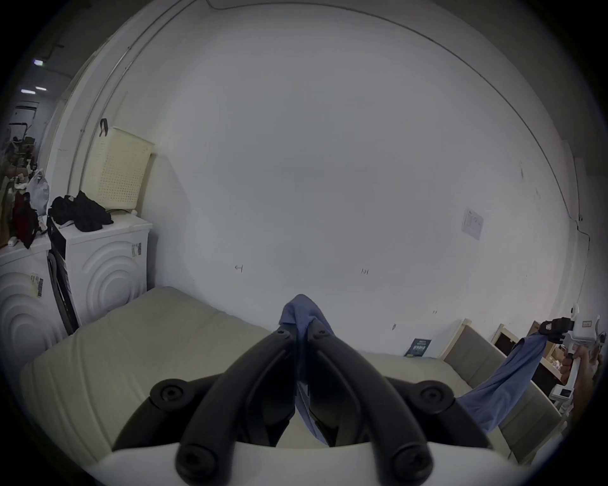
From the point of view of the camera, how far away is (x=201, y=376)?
459mm

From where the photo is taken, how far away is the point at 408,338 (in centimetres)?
93.7

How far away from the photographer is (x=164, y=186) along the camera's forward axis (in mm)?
899

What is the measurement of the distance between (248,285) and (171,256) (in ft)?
1.881

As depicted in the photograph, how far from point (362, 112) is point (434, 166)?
50.4 cm

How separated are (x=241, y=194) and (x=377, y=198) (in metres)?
0.699

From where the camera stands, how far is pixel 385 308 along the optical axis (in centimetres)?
91.5

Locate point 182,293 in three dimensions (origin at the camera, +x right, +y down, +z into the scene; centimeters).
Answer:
(-72.3, 29.5, 89.1)

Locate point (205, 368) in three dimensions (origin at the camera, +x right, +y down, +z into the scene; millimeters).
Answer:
(-366, 466, 498)

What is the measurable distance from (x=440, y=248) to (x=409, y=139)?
0.644 meters

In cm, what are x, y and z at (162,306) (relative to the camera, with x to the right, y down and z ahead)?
(-72.1, 32.1, 69.2)

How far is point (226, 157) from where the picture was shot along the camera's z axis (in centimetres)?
85.6

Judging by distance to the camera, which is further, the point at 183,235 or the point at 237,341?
the point at 183,235

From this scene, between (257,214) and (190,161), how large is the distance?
1.846 feet

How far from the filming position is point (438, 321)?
35.86 inches

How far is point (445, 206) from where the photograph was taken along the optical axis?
0.814 metres

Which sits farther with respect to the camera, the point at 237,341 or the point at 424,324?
the point at 424,324

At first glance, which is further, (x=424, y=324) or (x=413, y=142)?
(x=424, y=324)

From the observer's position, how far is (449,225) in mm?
827

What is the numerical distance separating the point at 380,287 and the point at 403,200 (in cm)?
47.9

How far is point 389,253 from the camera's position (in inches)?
34.33
